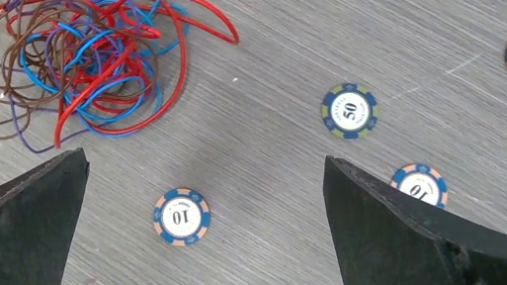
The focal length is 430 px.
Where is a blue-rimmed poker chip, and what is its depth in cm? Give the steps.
Pixel: (181, 211)
Edges: (161, 237), (202, 196)
Apparent size = √((202 − 161)² + (237 − 196)²) = 58 px
Actual size ≈ 4.1 cm
Distance = focal length × actual size / apparent size = 430 × 4.1 / 58 = 30.4 cm
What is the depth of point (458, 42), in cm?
31.2
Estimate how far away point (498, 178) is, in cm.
30.1
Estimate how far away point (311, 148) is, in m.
0.308
